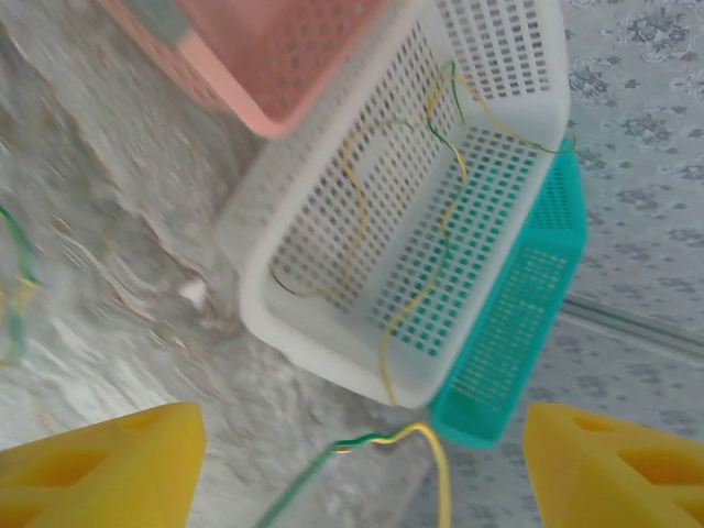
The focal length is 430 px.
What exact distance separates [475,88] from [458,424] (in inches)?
15.93

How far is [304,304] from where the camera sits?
0.387 metres

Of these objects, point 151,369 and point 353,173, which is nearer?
point 151,369

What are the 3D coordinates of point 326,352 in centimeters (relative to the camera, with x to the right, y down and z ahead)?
(-1.9, 5.3, 26.1)

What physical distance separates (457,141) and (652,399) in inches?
22.97

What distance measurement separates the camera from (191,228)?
28.8 centimetres

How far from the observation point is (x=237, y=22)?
0.874ft

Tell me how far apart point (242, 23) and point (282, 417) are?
0.329m

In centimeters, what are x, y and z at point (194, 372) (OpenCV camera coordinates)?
(-12.2, 8.1, 32.2)

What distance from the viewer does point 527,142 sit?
44.9cm

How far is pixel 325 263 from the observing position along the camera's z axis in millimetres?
386

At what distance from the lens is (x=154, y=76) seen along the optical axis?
24.4cm

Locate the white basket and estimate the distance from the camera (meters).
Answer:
(358, 198), 0.392 meters

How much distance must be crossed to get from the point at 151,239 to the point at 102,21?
0.120 m

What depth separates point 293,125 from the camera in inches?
8.85

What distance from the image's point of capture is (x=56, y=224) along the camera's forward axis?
0.230m

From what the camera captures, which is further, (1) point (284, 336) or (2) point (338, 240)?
(2) point (338, 240)

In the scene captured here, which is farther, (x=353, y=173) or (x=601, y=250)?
(x=601, y=250)
